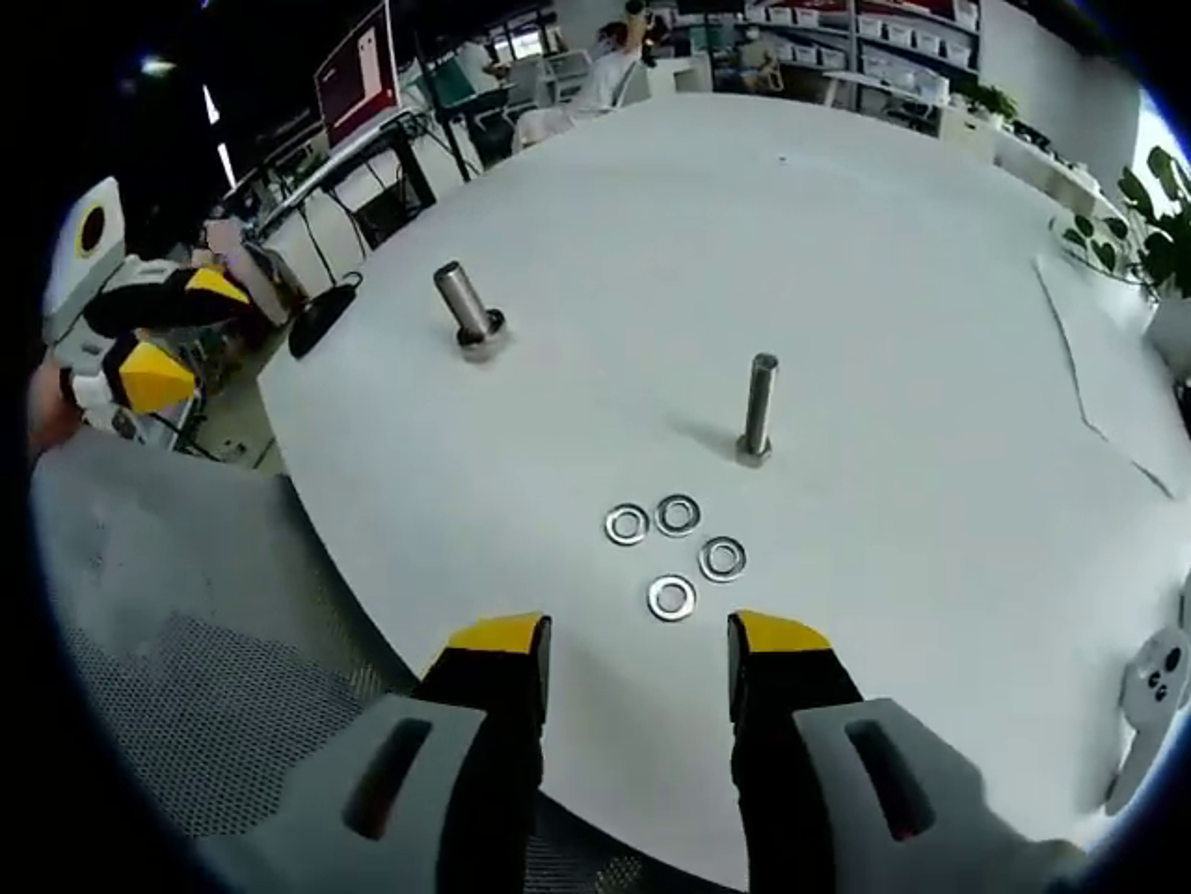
Input: 0.76 centimetres wide hole, the washer seen at column 663, row 582 pass or not
Output: no
